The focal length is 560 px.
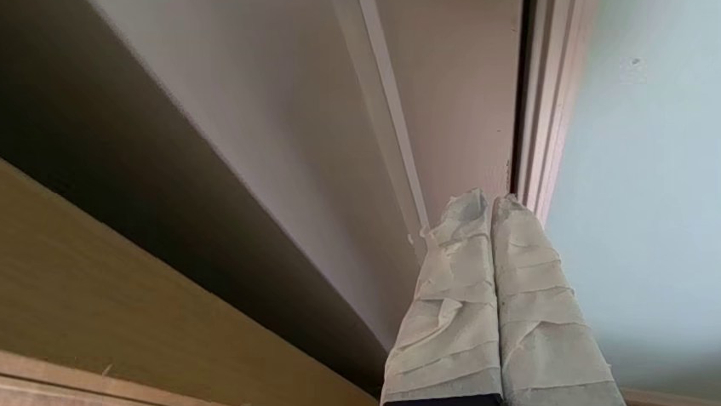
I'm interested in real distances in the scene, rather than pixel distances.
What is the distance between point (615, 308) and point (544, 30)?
374 mm

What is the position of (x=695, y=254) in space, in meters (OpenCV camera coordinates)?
(0.240, 0.036, 0.369)

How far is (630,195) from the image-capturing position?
0.32m

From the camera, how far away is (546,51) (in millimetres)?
220

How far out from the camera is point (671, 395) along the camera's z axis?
76.4cm

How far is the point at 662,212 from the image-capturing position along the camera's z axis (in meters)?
0.33

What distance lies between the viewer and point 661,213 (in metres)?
0.33

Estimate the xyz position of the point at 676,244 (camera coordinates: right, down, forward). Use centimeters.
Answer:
(22.1, 2.9, 36.3)

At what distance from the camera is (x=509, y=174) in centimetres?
32.0

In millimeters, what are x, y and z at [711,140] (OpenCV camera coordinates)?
(177, -32, 261)

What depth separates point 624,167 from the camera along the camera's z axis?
0.30 meters

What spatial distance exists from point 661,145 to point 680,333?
33.2 cm

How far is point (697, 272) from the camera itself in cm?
39.2

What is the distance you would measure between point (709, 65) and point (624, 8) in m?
0.05

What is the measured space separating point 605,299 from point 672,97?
0.29 metres

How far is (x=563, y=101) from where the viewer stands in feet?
0.81
